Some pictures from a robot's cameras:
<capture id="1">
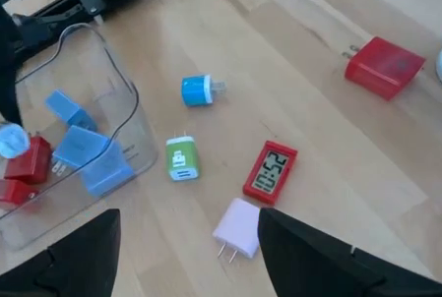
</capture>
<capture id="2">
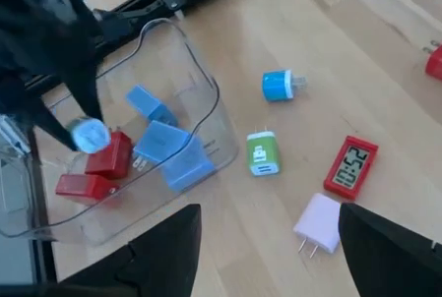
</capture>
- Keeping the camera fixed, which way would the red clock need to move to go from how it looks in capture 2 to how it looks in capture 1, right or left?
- Left
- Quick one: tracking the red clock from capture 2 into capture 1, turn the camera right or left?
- Left
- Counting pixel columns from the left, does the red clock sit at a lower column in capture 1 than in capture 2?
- Yes
